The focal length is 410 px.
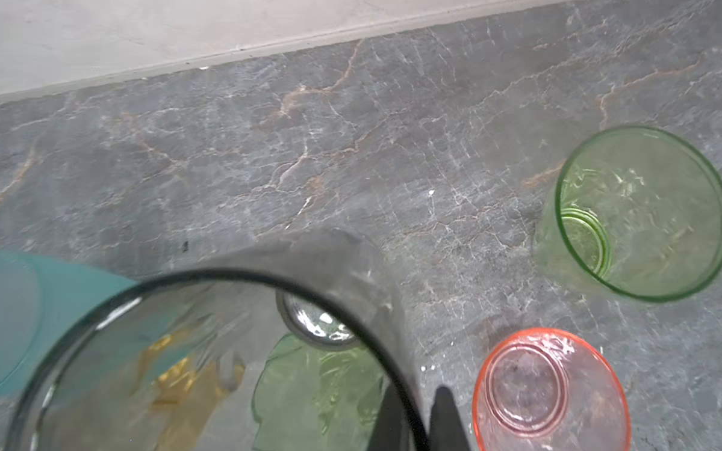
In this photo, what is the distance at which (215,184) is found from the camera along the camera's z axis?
39.9cm

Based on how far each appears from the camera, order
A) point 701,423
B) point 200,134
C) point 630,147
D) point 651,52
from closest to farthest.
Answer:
point 630,147
point 701,423
point 651,52
point 200,134

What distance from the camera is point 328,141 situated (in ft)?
1.25

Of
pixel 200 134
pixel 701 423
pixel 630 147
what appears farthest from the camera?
pixel 200 134

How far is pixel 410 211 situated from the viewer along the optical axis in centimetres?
35.1

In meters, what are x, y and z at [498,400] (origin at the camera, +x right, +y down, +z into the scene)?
(0.105, 0.122, 0.309)

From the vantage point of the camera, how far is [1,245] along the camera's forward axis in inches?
17.28

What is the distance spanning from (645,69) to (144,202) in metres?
0.48

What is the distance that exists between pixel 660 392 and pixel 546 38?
294 mm

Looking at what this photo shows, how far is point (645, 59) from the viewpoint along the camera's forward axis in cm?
32.2

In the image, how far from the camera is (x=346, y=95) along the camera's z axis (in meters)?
0.39

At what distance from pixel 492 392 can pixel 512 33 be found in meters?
0.30

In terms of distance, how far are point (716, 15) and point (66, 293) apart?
0.56 metres

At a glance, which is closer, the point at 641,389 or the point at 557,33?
the point at 641,389

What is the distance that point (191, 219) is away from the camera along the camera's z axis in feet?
1.30

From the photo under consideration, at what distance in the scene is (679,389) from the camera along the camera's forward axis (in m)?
0.28

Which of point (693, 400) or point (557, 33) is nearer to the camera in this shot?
point (693, 400)

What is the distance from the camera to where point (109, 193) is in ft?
1.39

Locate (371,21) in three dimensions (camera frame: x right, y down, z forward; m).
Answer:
(0.011, -0.194, 0.392)

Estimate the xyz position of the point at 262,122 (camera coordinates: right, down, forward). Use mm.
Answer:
(-92, -95, 400)

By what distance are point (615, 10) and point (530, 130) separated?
0.480 ft

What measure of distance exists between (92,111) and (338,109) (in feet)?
0.84
